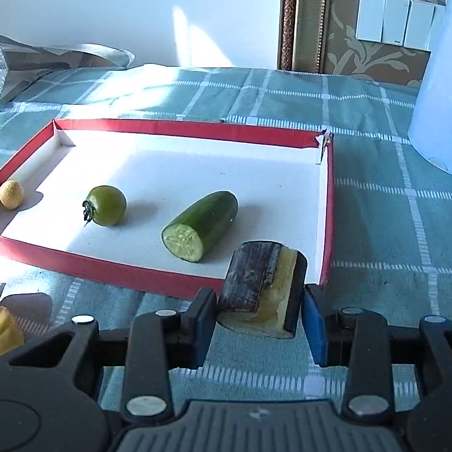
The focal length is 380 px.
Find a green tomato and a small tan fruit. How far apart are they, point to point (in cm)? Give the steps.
Green tomato: pixel (105, 203), depth ≈ 28.4 cm
Small tan fruit: pixel (12, 192), depth ≈ 30.2 cm
Difference across the image ≈ 11.0 cm
Depth difference = 30.2 − 28.4 = 1.8 cm
Distance = √(difference across the image² + depth difference²) = √(11.0² + 1.8²) = 11.1 cm
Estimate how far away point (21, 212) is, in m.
0.31
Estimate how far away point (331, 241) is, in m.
0.25
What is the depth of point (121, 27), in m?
0.70
